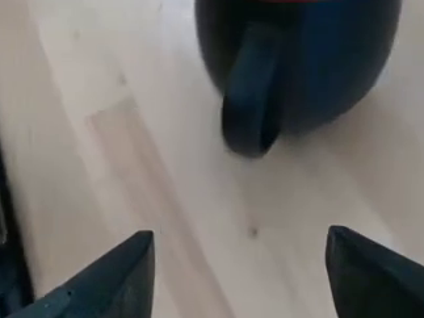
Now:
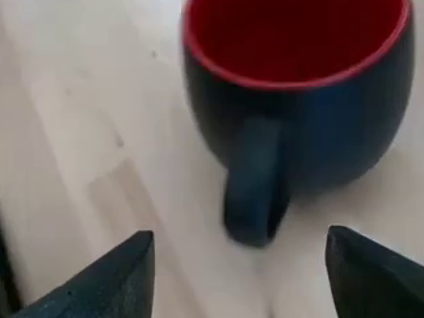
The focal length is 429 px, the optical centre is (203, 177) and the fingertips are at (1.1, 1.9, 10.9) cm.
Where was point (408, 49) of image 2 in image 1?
out of view
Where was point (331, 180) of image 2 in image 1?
[319, 112]
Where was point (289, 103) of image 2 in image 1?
[289, 12]
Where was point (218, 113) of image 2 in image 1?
[221, 28]
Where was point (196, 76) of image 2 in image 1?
out of view
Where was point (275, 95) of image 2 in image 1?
[276, 3]
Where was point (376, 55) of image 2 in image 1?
out of view
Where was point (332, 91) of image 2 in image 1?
[330, 4]
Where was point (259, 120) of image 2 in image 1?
[259, 28]
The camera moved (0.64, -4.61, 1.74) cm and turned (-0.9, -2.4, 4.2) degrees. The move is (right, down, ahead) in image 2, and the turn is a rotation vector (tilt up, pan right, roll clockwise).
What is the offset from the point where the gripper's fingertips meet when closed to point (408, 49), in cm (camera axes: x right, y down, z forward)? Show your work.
Same point in image 1: out of view, so can't triangulate
Estimated depth ~ 16.4 cm
Right of the camera = (x - centre x) * depth / focal length = (408 - 203) * 16.4 / 429 = 7.8 cm
Down from the camera = (y - centre y) * depth / focal length = (49 - 177) * 16.4 / 429 = -4.9 cm
From the fingertips = (right, down, depth) - fingertips = (7.8, -4.9, 16.4) - (1.1, 1.9, 10.9) = (6.7, -6.8, 5.5) cm
Between the fingers? no
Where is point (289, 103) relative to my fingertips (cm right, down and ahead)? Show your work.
Same point in image 1: (289, 12)
Lens distortion: small
With the camera's turn undone = (289, 12) rotated by (0.9, 2.4, -4.2) degrees = (296, -4)
Shift in y = -4 - 103 = -107 px
Pixels from centre = -4 - 177 = -181 px
Depth = (focal length * move down - pixels from centre * move ahead) / shift = (429 * (-4.61) - (-181) * 1.74) / (-107) = (-1977.69 - (-314.94)) / (-107) = -1662.75 / (-107) = 15.5 cm
Right of the camera = (x - centre x) * depth / focal length = (289 - 203) * 15.5 / 429 = 3.1 cm
Down from the camera = (y - centre y) * depth / focal length = (103 - 177) * 15.5 / 429 = -2.7 cm
From the fingertips = (right, down, depth) - fingertips = (3.1, -2.7, 15.5) - (1.1, 1.9, 10.9) = (2.0, -4.6, 4.6) cm
Between the fingers? no
